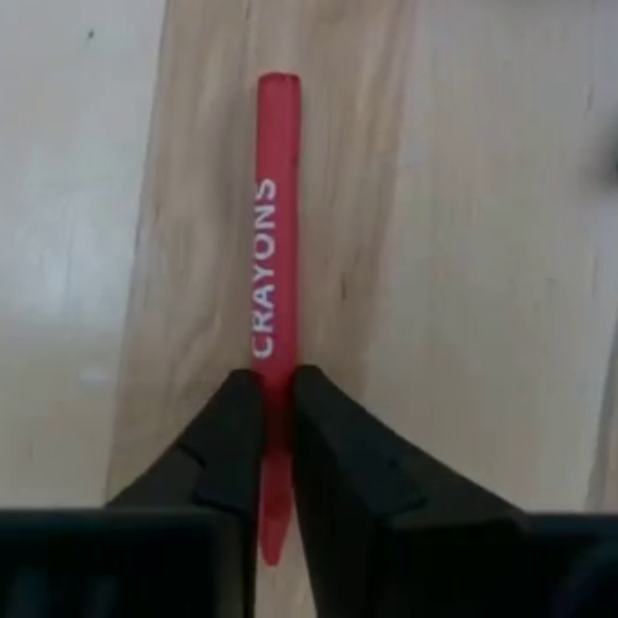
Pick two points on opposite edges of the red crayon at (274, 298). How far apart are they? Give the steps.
Actual size ≈ 8.5 cm
Edges: (270, 564), (278, 73)
Size in the image = √((278 − 270)² + (564 − 73)²) = 491 px
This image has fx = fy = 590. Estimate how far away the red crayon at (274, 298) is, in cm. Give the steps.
Distance = focal length × actual size ÷ size in the image = 590 × 8.5 ÷ 491 = 10.2 cm
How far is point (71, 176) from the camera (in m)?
0.106
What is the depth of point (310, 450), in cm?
8.2
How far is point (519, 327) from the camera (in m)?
0.101
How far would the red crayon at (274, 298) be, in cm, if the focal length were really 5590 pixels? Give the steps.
Distance = focal length × actual size ÷ size in the image = 5590 × 8.5 ÷ 491 = 96.8 cm
